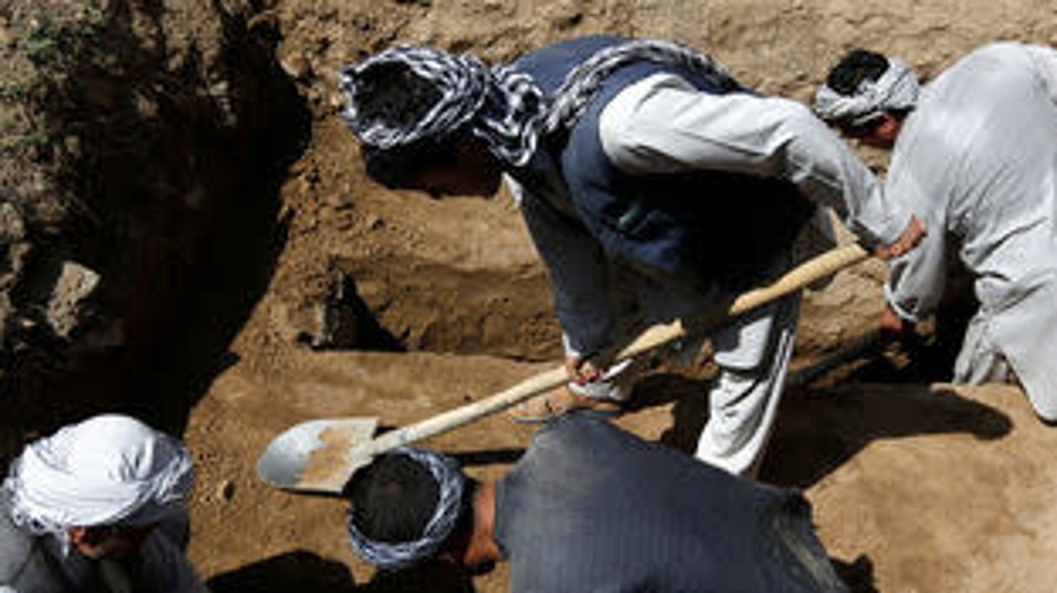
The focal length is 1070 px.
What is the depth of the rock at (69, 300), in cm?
370.9
